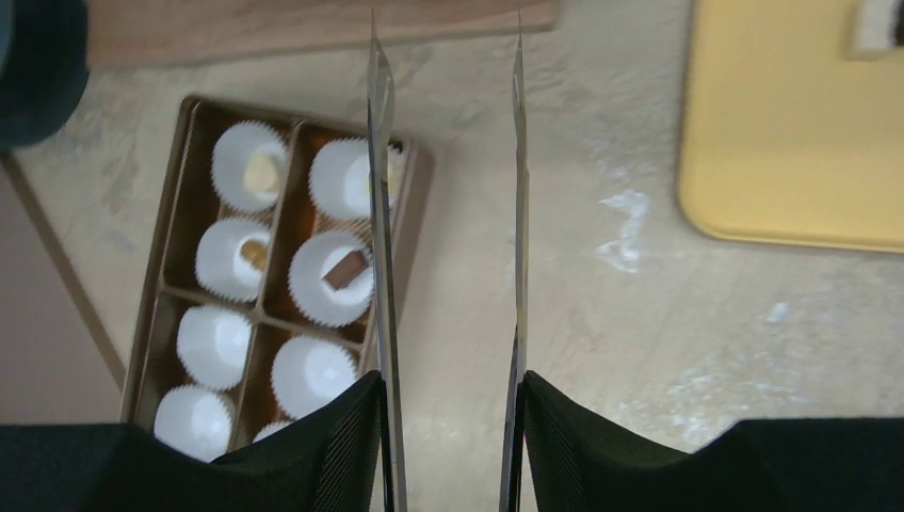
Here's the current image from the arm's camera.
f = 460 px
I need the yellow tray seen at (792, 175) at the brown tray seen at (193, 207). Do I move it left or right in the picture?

Left

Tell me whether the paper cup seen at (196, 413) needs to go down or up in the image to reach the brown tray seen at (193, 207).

Up

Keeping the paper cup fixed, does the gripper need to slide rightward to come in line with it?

Nope

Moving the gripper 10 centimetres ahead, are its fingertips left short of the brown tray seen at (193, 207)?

Yep

